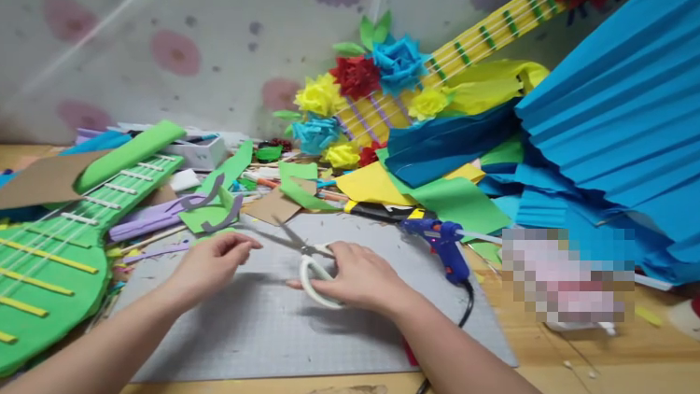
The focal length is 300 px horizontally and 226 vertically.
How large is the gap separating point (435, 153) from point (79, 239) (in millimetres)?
541

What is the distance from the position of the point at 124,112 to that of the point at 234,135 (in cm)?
19.4

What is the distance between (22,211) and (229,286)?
0.331 meters

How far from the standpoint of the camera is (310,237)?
432mm

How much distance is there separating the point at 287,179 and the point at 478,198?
297mm

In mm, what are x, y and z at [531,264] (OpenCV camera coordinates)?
(235, 117, 385)

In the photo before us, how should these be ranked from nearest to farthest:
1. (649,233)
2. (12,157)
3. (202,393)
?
(202,393)
(649,233)
(12,157)

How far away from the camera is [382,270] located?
0.995ft

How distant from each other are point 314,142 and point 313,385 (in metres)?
0.483

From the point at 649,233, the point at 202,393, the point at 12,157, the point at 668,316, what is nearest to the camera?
the point at 202,393

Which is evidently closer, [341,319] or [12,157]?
[341,319]

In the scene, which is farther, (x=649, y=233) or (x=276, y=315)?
(x=649, y=233)

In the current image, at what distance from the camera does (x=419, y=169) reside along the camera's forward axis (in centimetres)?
53.0

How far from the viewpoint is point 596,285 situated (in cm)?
33.5

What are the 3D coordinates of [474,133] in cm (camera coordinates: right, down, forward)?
(20.0, -13.0, 52.5)

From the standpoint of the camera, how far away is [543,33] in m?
0.533

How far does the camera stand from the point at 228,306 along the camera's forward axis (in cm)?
32.1

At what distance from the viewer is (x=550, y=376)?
28.8 centimetres

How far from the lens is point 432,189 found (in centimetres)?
47.1

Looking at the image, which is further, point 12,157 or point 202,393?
point 12,157

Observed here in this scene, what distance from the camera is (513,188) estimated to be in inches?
20.47

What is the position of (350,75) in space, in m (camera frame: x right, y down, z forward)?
(-0.002, -0.238, 0.502)

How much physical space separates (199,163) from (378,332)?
1.509ft
